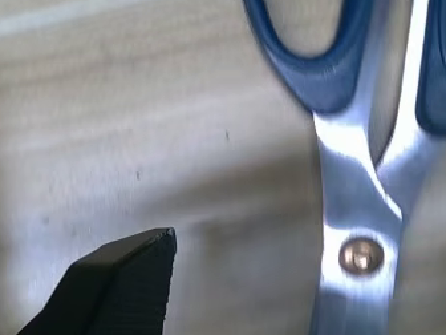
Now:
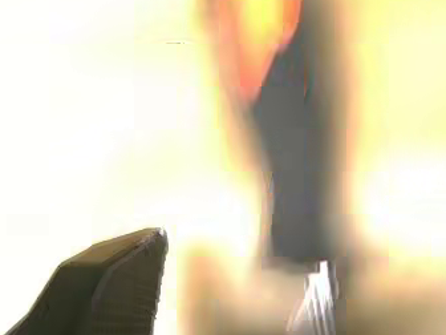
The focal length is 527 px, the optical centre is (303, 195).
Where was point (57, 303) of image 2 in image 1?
on the gripper
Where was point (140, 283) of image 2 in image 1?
on the gripper
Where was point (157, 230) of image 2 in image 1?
on the gripper
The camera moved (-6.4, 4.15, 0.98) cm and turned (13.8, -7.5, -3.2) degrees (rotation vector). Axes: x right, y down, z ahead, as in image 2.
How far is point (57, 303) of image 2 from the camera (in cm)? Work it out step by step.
Same point in image 1: it moves with the camera, so can't triangulate
Estimated depth ≈ 6.8 cm
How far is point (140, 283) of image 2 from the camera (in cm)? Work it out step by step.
Same point in image 1: it moves with the camera, so can't triangulate
Estimated depth ≈ 8.7 cm
